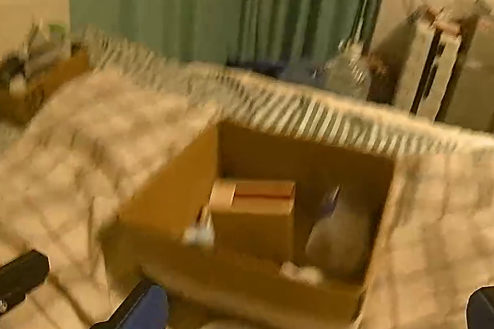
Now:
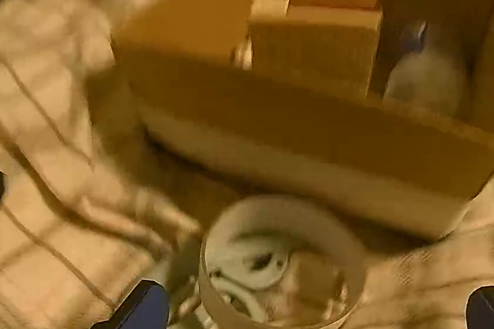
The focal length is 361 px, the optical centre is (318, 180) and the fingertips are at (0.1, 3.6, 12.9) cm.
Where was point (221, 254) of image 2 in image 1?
out of view
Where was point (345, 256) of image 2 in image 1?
out of view
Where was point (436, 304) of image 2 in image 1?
out of view
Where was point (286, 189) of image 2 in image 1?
[239, 316]
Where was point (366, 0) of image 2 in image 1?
[285, 189]
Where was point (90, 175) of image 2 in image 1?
[108, 304]
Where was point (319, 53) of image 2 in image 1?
[255, 229]
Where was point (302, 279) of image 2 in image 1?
out of view
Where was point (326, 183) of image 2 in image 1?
[264, 312]
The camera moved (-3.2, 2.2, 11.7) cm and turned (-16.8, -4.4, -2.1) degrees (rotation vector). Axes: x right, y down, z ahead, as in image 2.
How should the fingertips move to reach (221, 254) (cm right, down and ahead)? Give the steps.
Match in image 1: out of view, so can't triangulate
Estimated depth ≈ 19.8 cm
Right of the camera ≈ -5.6 cm
Down from the camera ≈ 4.2 cm
Offset = (right, down, depth) − fingertips = (-5.6, 4.2, 19.8) − (0.1, 3.6, 12.9) = (-5.7, 0.6, 6.9) cm
Between the fingers? no
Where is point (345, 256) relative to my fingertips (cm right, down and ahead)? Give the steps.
Match in image 1: out of view, so can't triangulate
Estimated depth ≈ 20.6 cm
Right of the camera = (x − centre x) × depth / focal length = (345 − 318) × 20.6 / 361 = 1.5 cm
Down from the camera = (y − centre y) × depth / focal length = (256 − 180) × 20.6 / 361 = 4.3 cm
Offset = (right, down, depth) − fingertips = (1.5, 4.3, 20.6) − (0.1, 3.6, 12.9) = (1.4, 0.7, 7.7) cm
Between the fingers? no
